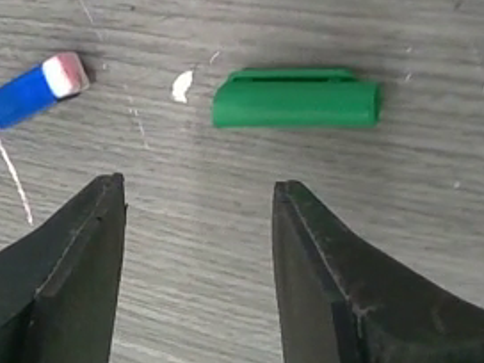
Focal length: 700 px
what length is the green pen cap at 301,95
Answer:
4.1 cm.
